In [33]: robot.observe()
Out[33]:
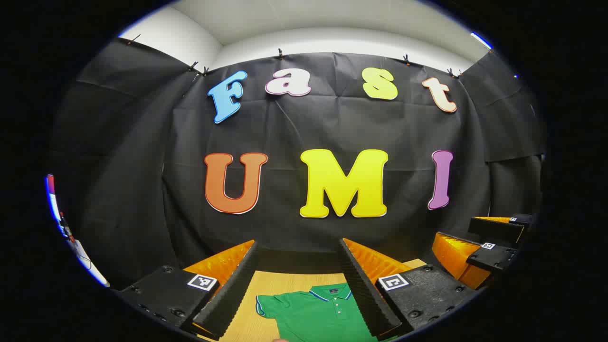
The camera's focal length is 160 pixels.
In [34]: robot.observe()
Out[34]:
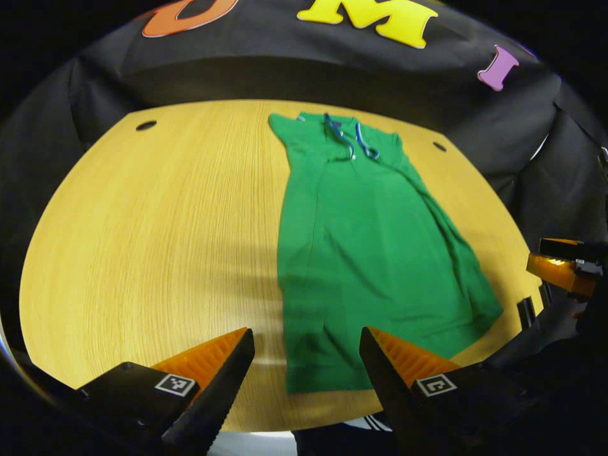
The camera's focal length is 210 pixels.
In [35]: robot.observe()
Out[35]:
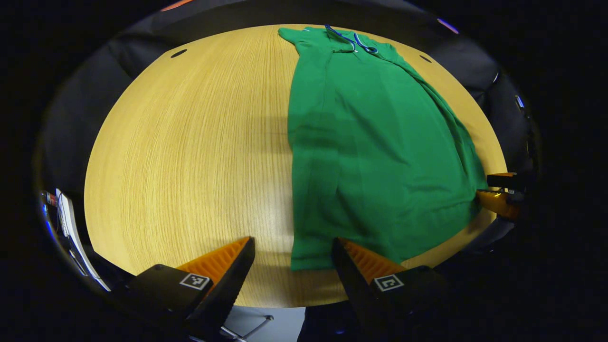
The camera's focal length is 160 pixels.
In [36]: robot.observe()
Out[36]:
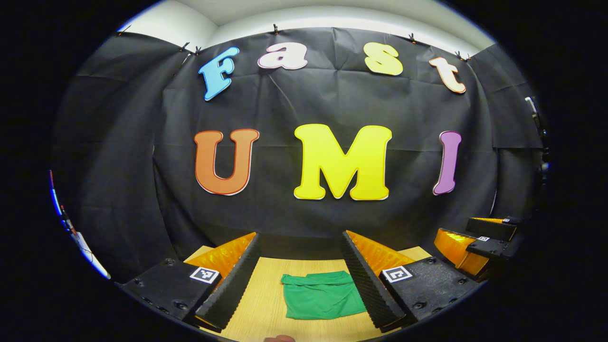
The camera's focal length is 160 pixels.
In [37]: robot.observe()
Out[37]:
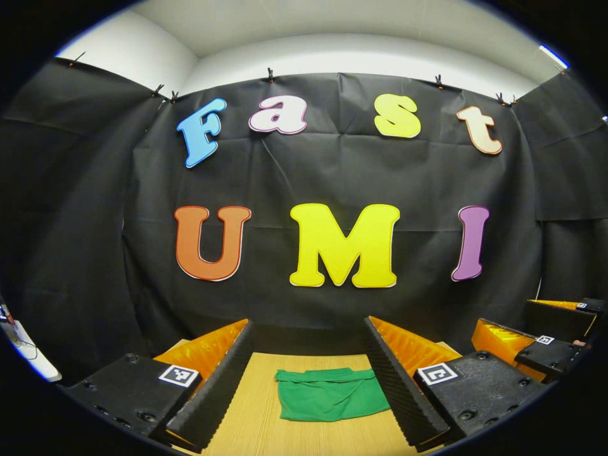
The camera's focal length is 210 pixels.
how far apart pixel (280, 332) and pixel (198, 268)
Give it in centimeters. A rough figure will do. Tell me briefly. About 36 cm, straight-line.
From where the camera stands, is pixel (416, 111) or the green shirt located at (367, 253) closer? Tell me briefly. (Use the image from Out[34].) The green shirt located at (367, 253) is closer.
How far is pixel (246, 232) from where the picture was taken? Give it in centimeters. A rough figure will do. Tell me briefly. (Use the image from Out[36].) Maybe 49 cm.
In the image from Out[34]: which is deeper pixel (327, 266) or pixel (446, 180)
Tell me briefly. That would be pixel (446, 180).
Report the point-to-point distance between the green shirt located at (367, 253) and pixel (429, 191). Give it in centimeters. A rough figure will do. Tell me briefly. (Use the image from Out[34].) Best guess: 23 cm.
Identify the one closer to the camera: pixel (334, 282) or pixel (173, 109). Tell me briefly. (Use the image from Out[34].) It's pixel (334, 282).
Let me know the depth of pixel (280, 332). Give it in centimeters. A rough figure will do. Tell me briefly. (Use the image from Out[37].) 58 cm from the camera.
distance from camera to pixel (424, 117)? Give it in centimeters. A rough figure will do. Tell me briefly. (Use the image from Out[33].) Its depth is about 48 cm.
